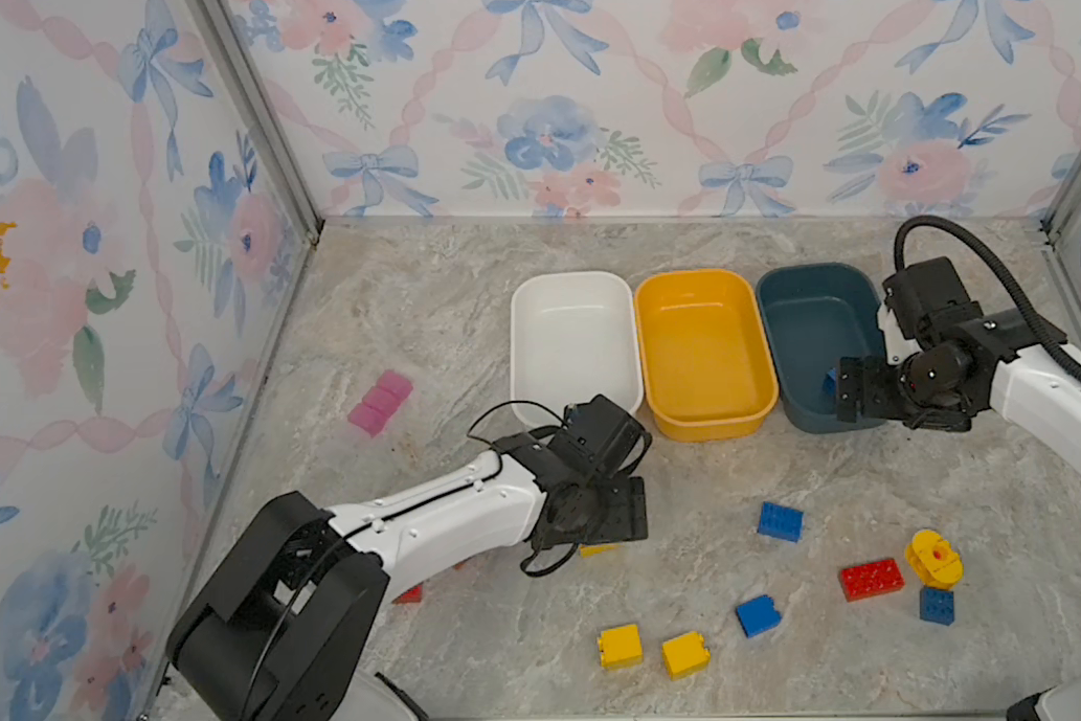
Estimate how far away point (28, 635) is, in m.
0.692
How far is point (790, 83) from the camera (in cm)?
108.0
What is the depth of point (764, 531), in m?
0.909
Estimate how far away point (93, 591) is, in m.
0.779
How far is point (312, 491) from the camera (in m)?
0.947
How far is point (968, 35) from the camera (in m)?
1.024
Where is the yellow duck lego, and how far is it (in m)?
(929, 555), 0.872 m
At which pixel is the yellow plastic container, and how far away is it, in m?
(711, 377), 1.038 m
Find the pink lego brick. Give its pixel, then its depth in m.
(391, 390), 1.021 m
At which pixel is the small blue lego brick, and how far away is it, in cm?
(938, 605), 84.6 cm
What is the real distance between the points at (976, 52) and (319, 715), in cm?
103.7
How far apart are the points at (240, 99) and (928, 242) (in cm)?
101.3
